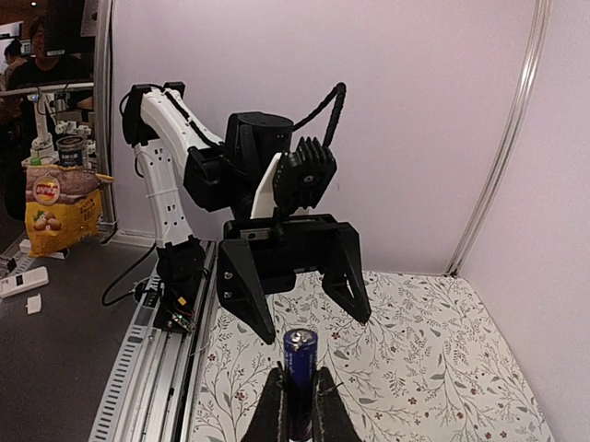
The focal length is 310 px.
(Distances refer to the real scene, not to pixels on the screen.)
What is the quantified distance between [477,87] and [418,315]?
58.5 centimetres

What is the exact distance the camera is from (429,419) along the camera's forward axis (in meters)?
0.453

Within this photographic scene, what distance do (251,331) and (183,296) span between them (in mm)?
150

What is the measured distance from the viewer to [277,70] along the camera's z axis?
62.1cm

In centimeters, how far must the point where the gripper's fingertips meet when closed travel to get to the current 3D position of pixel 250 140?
23.6

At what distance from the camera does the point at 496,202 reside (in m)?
0.768

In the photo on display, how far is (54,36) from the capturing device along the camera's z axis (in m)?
0.538

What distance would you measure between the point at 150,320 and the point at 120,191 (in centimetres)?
36.6

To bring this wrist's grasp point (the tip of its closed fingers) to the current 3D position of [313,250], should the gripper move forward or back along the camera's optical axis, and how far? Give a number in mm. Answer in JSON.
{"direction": "forward", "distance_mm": 179}

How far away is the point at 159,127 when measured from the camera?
440mm

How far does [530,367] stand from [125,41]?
3.898 ft

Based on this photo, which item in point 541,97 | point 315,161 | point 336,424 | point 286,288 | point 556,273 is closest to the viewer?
point 336,424

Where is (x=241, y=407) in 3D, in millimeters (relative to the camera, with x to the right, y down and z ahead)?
(-88, 305, 441)

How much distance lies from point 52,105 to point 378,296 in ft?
3.474

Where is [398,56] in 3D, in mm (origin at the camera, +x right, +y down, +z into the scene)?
(229, -364, 616)

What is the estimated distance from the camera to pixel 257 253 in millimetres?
259

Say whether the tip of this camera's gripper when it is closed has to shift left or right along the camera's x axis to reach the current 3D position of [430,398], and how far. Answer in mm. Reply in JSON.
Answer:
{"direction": "right", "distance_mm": 253}

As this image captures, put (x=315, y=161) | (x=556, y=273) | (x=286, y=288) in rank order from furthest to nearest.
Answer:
(x=556, y=273) > (x=286, y=288) > (x=315, y=161)

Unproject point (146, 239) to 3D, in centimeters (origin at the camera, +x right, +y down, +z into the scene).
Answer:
(-39.9, 5.5, 77.1)

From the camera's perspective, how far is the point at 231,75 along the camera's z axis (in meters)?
0.620

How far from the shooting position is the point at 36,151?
954mm

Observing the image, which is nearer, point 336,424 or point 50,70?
point 336,424

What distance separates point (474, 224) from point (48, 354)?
1094 millimetres

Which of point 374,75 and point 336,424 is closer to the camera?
point 336,424

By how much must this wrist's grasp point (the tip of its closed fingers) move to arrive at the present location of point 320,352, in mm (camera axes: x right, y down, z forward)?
(45, 205, 477)

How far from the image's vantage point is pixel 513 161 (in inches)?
27.86
